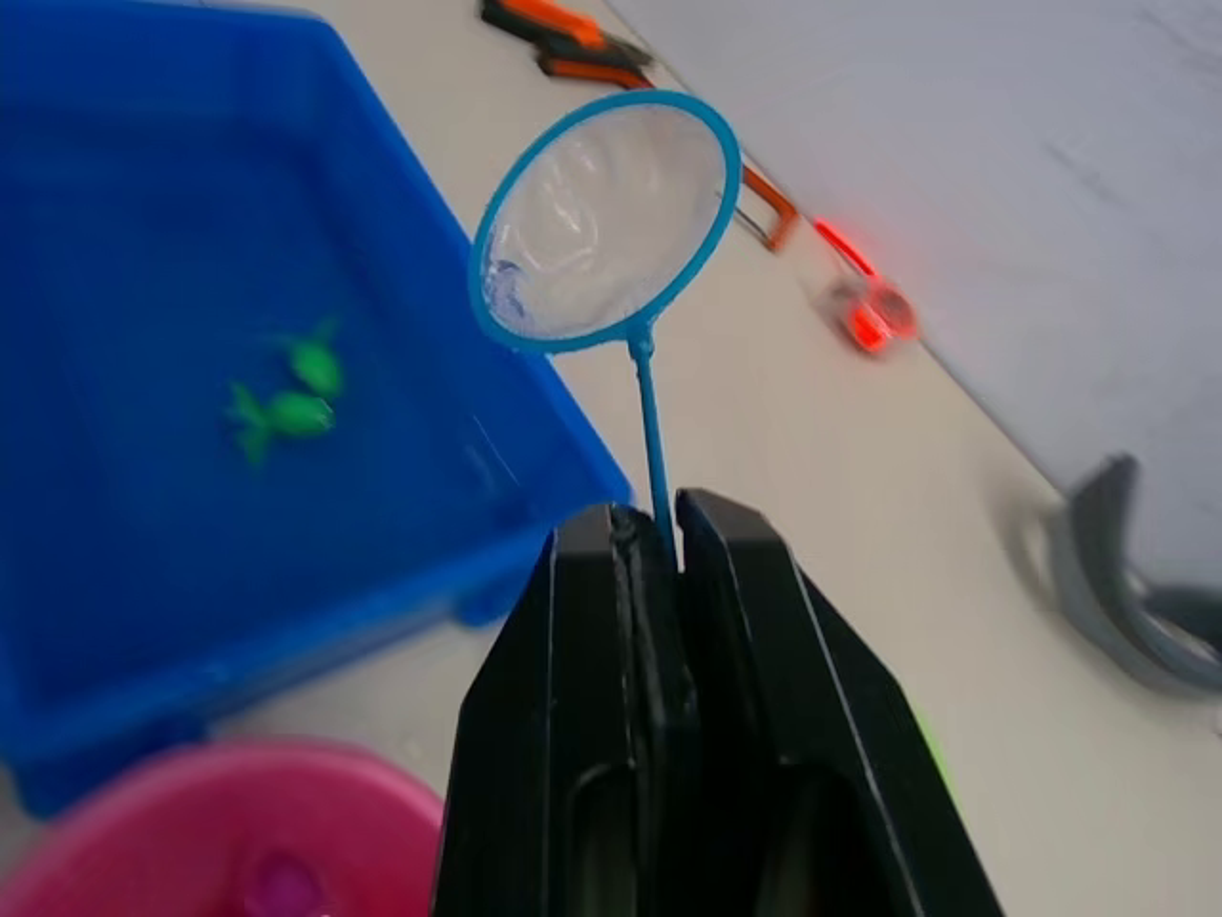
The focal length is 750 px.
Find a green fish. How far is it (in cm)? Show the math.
Location: (312, 362)
Edge pixels: (291, 365), (336, 359)
Size in the image = √((336 - 291)² + (365 - 359)²) = 45 px
Actual size ≈ 1.9 cm
Depth = focal length × actual size / size in the image = 750 × 1.9 / 45 = 31.7 cm
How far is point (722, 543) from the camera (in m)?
0.073
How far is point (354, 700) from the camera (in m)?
0.256
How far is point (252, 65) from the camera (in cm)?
35.2
